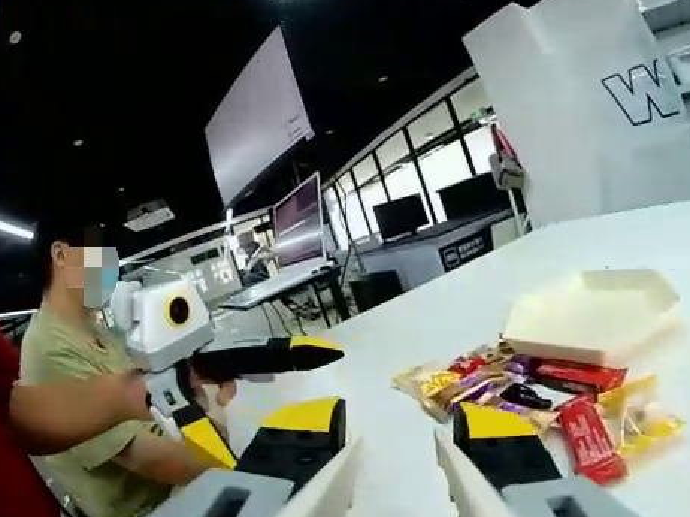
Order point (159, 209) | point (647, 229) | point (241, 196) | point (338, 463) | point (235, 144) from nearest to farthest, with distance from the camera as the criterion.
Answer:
point (338, 463), point (647, 229), point (235, 144), point (241, 196), point (159, 209)

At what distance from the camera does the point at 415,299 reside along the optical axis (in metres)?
0.69

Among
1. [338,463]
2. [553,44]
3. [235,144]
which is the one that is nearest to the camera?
[338,463]

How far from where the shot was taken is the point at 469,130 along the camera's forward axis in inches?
136.33

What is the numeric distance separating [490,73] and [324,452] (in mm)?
3151

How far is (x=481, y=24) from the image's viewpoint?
217.5 centimetres

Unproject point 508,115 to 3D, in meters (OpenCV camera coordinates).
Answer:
(1.411, -1.297, 2.324)

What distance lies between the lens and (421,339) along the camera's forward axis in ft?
1.48

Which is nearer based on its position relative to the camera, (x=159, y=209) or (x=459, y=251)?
(x=459, y=251)

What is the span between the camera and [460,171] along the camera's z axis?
12.382 ft

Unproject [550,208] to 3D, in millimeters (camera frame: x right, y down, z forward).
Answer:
(1719, -438, 2232)

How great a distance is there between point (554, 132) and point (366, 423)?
2.69m

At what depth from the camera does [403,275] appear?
2.65 m

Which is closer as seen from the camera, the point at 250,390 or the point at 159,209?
the point at 250,390

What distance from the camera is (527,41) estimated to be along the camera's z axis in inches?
73.65

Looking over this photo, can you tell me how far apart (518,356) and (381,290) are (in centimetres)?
243.8

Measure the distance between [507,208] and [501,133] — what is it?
70.2cm

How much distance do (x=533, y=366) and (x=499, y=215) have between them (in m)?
2.52

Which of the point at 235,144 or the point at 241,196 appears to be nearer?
the point at 235,144

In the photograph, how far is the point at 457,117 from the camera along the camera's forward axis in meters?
3.54

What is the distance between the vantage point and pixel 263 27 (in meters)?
1.90

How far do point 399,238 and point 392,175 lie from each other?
2222 millimetres

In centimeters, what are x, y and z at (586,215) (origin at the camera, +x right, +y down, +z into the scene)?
(191.9, -35.8, 197.5)
